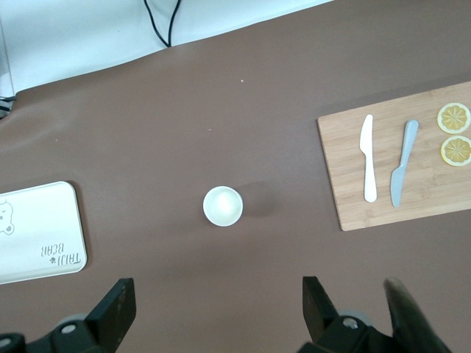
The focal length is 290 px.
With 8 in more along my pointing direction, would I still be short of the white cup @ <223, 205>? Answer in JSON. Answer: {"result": true}
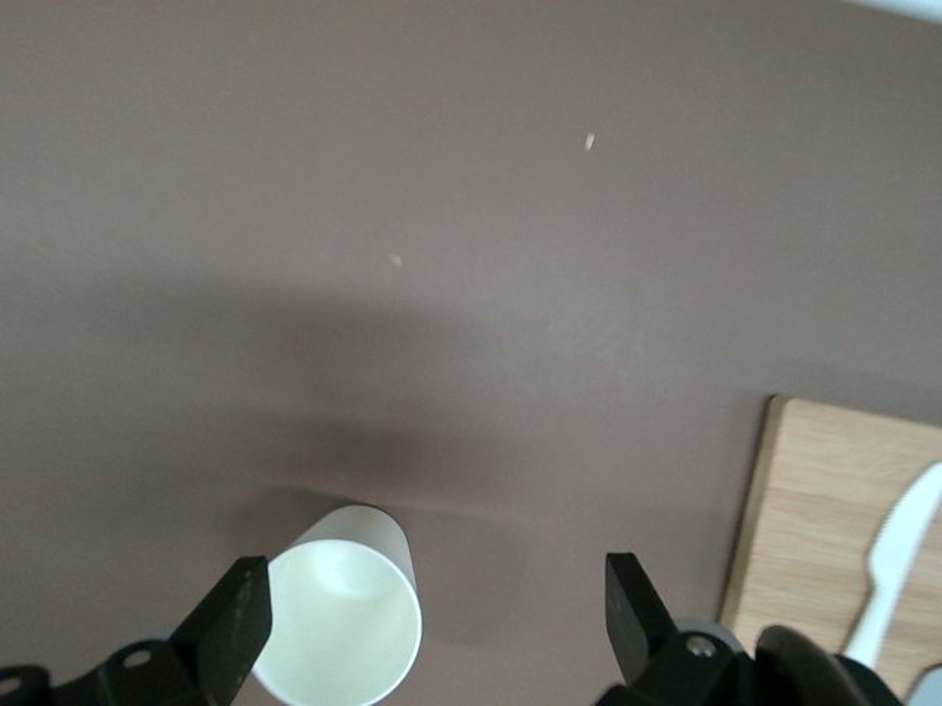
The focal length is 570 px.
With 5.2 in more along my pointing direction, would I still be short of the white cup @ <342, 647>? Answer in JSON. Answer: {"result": false}
